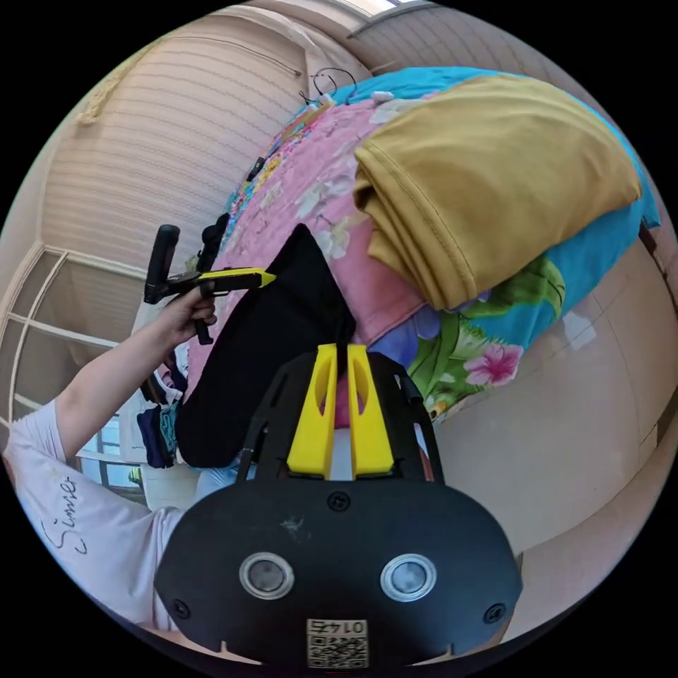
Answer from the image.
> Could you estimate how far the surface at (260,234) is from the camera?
around 46.5 cm
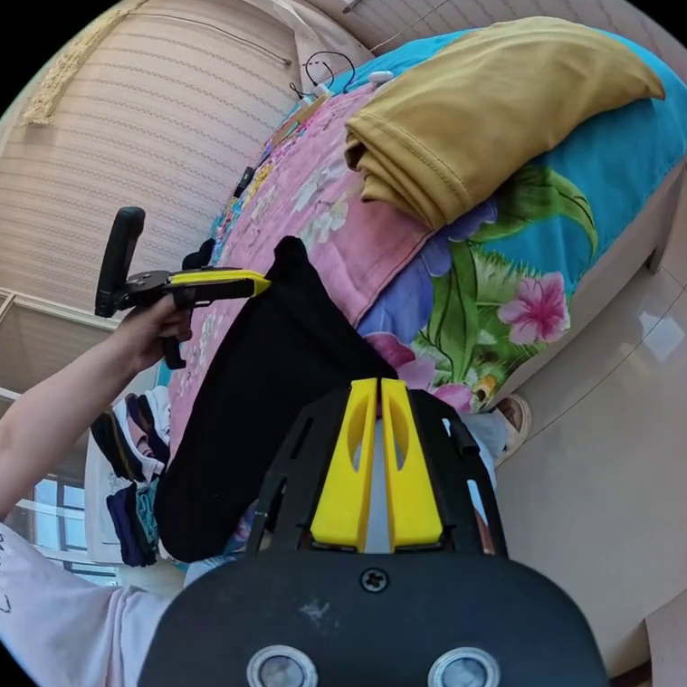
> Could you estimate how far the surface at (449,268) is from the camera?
around 18.3 cm
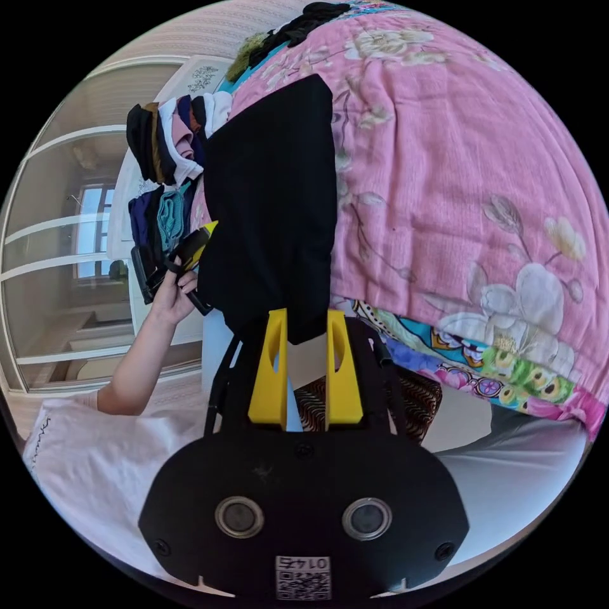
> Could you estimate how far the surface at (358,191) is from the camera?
around 12.7 cm
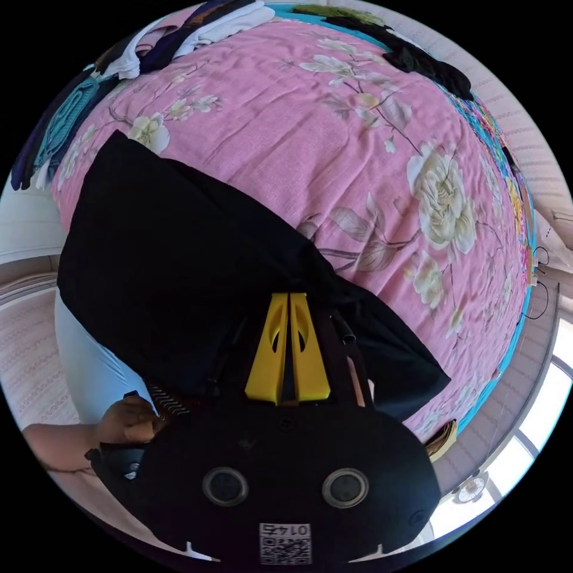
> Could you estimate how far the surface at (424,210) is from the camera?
around 16.1 cm
